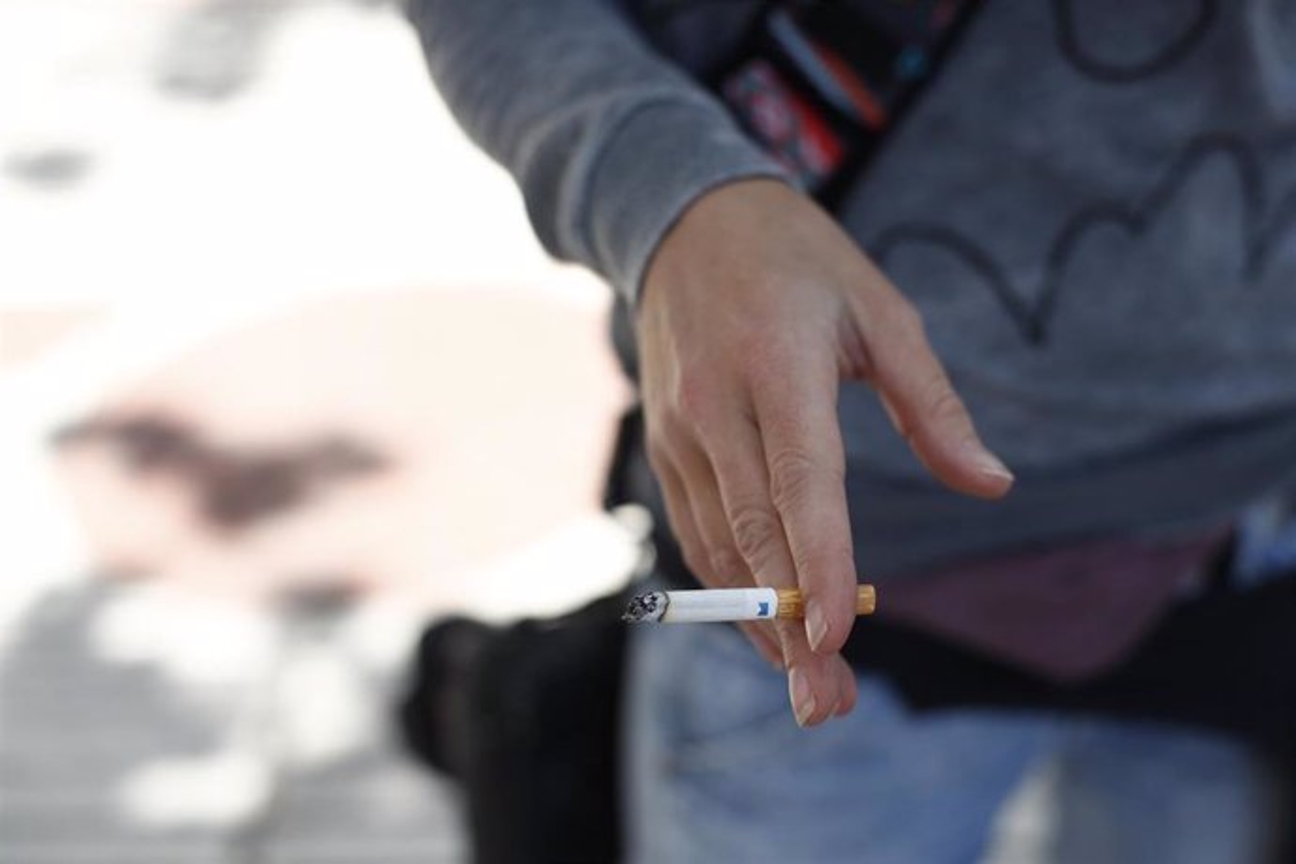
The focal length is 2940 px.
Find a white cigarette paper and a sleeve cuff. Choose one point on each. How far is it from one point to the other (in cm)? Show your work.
White cigarette paper: at (705, 605), depth ≈ 92.6 cm
Sleeve cuff: at (660, 181), depth ≈ 113.8 cm
Difference across the image ≈ 15.2 cm
Depth difference = 113.8 − 92.6 = 21.2 cm
Straight-line distance = √(difference across the image² + depth difference²) = √(15.2² + 21.2²) = 26.1 cm
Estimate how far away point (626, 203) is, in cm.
115.3
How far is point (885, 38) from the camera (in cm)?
122.5
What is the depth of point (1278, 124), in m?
1.264
